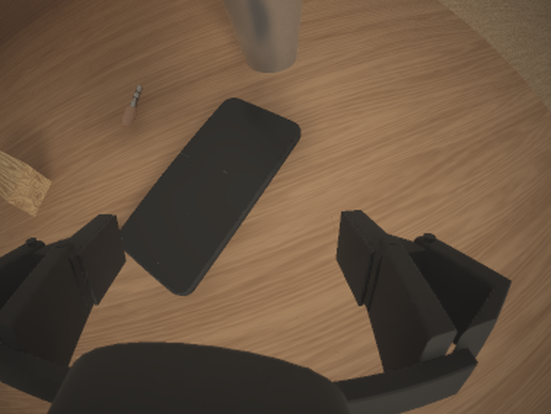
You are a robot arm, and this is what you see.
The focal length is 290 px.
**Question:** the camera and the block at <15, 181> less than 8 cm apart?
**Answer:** No

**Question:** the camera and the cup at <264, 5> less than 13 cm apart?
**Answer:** No

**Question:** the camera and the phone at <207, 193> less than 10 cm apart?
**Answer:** No

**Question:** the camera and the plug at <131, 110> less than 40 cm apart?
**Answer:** Yes

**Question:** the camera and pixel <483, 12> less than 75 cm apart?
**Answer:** No

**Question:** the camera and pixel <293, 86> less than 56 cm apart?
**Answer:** Yes

